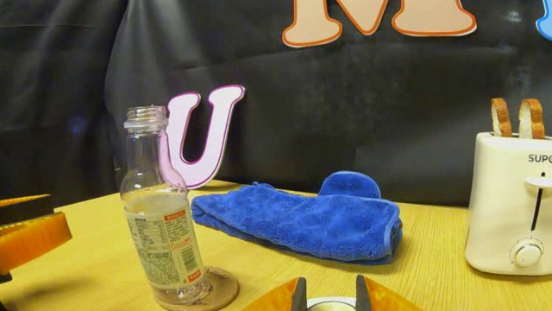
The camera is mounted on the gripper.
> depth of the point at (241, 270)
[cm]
30.1 cm
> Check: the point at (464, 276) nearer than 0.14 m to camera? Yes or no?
no
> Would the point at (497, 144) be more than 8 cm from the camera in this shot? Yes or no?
yes
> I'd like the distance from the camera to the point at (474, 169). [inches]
10.7 in
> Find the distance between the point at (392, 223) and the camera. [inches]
11.2 in
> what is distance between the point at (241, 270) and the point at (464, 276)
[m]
0.256 m
